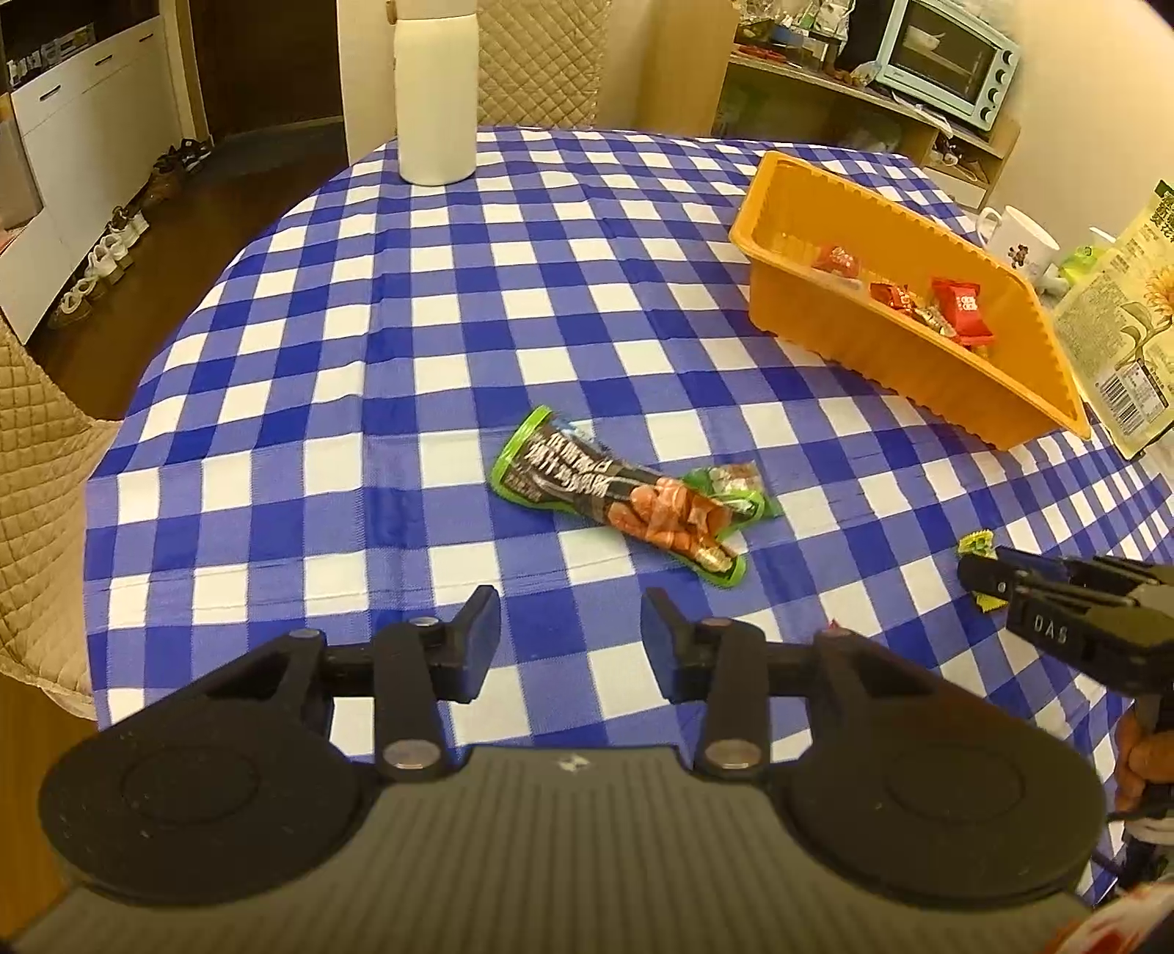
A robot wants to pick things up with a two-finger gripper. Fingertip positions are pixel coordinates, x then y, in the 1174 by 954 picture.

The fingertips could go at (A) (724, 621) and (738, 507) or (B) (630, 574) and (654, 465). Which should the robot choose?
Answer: B

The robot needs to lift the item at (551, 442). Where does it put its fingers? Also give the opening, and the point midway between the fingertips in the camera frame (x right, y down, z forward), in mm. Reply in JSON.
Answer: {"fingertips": [[610, 581], [654, 451]], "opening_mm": 71, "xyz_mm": [26, 20, 237]}

